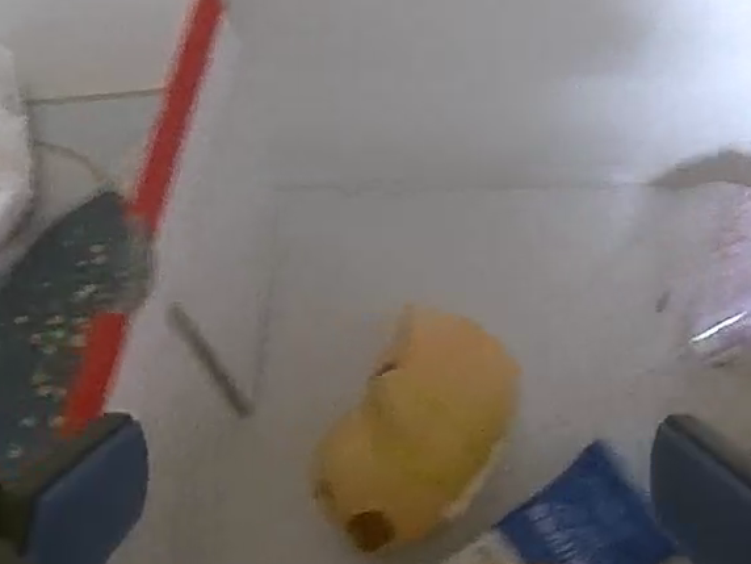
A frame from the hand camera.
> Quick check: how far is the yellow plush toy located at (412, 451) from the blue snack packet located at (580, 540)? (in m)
0.059
